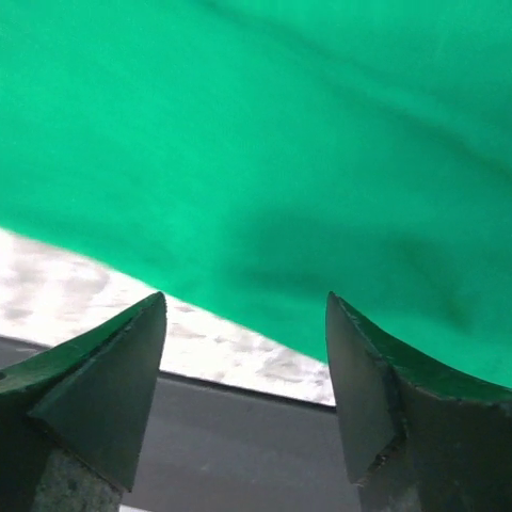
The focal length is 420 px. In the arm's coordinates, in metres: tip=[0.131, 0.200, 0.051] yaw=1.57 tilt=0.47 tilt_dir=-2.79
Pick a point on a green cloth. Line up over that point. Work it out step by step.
Green cloth: pixel (258, 157)
Spot straight below the gripper: (264, 256)
Gap right in the picture ≈ -0.002 m
Gap up in the picture ≈ 0.044 m
Picture right, in the arm's axes = (cos(yaw), sin(yaw)) = (cos(1.57), sin(1.57)) = (0.001, 1.000)
Picture up, in the arm's axes = (-sin(yaw), cos(yaw)) = (-1.000, 0.001)
Move = gap right × picture right + gap up × picture up = -0.002 × (0.001, 1.000) + 0.044 × (-1.000, 0.001) = (-0.044, -0.002) m
New position = tip + move = (0.131, 0.200) + (-0.044, -0.002) = (0.087, 0.198) m
Distance to move = √((-0.044)² + (-0.002)²) = 0.044 m
Lined up already (within 0.02 m)? 0.044 ≥ 0.02, so no
